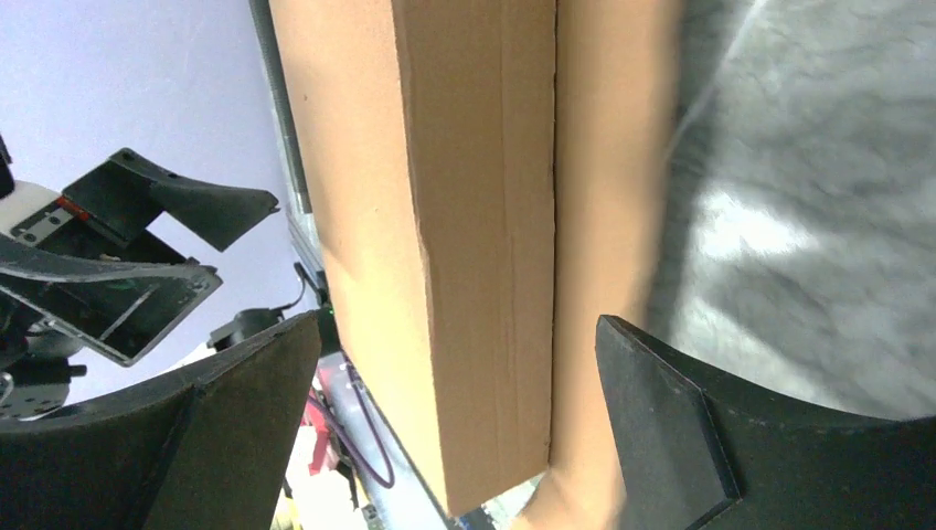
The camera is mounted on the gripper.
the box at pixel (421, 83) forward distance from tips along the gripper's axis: 2.3in
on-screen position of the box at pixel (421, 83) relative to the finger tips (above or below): above
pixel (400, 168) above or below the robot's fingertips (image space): above
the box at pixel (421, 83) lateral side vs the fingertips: left
